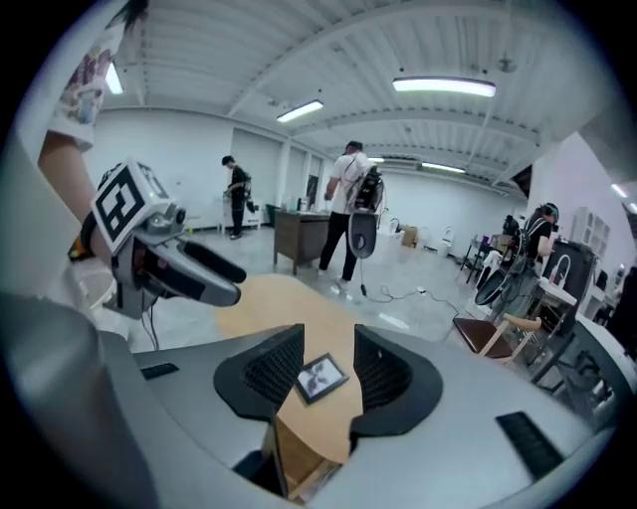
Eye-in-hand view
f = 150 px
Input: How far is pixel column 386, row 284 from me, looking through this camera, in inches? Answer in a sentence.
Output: From where the picture was taken, pixel column 386, row 284 is about 78.0 in away.
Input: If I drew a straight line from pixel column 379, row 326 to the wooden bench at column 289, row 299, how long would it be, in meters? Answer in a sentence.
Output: A straight line from pixel column 379, row 326 to the wooden bench at column 289, row 299 would be 0.922 m long.
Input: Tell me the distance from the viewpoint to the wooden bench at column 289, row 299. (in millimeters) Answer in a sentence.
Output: Relative to the camera, the wooden bench at column 289, row 299 sits at a depth of 737 mm.
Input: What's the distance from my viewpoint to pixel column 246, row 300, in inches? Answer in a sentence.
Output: Pixel column 246, row 300 sits 26.3 in from the camera.
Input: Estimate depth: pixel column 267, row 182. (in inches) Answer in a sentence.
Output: The distance from the camera to pixel column 267, row 182 is 165.4 in.
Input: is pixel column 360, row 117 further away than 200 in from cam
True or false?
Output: False
